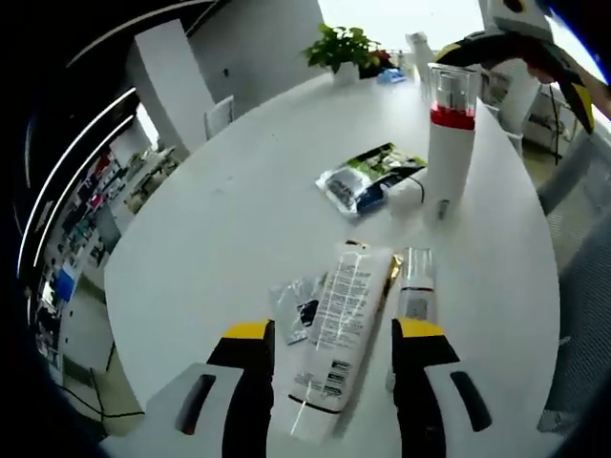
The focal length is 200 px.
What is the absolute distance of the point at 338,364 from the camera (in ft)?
0.396

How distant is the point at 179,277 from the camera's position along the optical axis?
25.9cm

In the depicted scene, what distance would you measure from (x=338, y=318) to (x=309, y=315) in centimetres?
3.9

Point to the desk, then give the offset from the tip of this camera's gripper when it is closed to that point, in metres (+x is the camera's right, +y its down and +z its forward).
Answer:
[229, 200], offset (-0.177, -0.114, 0.222)

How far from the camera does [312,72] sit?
6.006ft

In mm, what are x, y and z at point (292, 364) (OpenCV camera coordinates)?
(-29, 117, 152)

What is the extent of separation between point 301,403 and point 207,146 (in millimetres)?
952

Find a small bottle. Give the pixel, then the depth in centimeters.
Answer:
(414,283), 14.4 centimeters

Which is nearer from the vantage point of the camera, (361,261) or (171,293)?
(361,261)

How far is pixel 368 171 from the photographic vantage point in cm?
28.5

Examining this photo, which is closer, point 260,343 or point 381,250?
point 260,343

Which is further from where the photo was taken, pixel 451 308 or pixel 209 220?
pixel 209 220

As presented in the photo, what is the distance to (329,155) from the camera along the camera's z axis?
13.80 inches

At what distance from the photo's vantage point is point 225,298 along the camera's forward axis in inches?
8.42

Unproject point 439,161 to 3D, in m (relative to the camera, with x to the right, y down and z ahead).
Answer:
(0.097, -0.061, 0.143)

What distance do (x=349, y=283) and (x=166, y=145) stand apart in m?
3.137

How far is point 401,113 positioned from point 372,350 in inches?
20.27

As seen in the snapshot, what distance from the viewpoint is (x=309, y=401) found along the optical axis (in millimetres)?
105

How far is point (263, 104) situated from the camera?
100.2cm

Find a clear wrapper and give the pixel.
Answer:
(298, 305)
